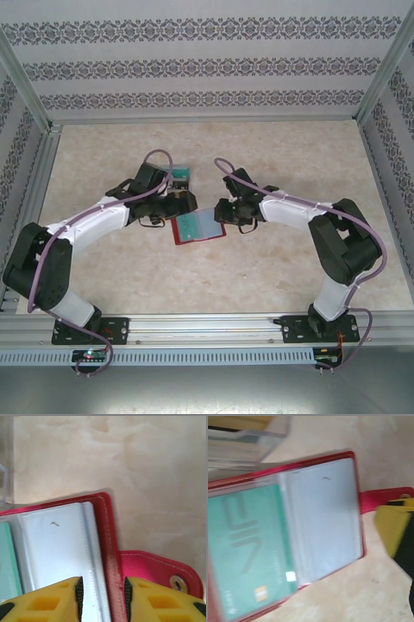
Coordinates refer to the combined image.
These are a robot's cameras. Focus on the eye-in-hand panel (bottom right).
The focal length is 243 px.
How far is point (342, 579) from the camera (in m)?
0.230
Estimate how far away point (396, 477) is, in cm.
25.9
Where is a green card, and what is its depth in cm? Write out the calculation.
Location: (249, 547)
Edge pixels: (210, 562), (289, 544)
Size in the image = √((289 - 210)² + (562 - 544)²) = 81 px
Actual size ≈ 5.6 cm
Depth = focal length × actual size / size in the image = 243 × 5.6 / 81 = 16.8 cm
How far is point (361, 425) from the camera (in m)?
0.222
